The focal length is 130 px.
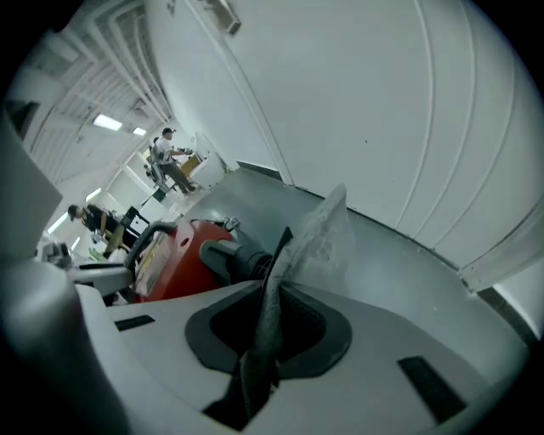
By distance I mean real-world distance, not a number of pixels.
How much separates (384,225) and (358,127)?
0.375 meters

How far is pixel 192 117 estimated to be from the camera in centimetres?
157.2

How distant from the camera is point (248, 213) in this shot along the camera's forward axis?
2.740 feet

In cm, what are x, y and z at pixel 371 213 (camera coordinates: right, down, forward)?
(38.5, -2.0, 43.3)

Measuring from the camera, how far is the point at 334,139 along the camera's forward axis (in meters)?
0.346

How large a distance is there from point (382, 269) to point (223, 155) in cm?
224.0

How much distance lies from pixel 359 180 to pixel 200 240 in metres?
0.476

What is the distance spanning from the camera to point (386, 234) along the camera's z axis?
39.6 centimetres

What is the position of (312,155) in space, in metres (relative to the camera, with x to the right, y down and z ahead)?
(0.156, -0.257, 0.477)

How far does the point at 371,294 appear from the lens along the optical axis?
0.318 metres

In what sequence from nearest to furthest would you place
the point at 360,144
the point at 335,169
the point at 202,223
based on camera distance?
the point at 202,223 → the point at 360,144 → the point at 335,169

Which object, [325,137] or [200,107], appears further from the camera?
[200,107]

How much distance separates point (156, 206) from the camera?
3.274m

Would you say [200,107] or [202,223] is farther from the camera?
[200,107]

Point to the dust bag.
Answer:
(327, 234)

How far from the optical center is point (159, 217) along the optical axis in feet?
10.458

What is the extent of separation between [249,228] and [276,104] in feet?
2.042
